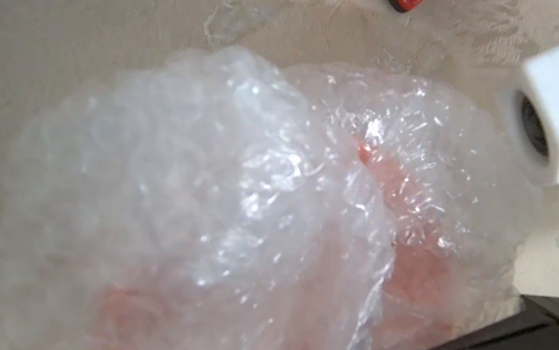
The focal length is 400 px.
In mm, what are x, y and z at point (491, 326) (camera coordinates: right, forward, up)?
(60, 102, -40)

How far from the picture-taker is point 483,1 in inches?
7.84

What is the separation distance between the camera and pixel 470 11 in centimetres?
19.6

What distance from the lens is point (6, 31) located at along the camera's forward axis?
140mm

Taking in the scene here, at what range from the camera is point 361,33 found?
0.176 meters

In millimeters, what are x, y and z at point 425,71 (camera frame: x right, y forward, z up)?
(72, 188, 47)

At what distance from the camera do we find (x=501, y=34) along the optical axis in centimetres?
20.4

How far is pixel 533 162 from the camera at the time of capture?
9.2cm

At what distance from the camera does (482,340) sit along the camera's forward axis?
0.097 metres

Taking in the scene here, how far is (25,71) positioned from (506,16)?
215 mm

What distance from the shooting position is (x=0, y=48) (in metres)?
0.140

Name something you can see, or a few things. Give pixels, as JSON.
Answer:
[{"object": "orange bowl", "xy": [412, 276]}]
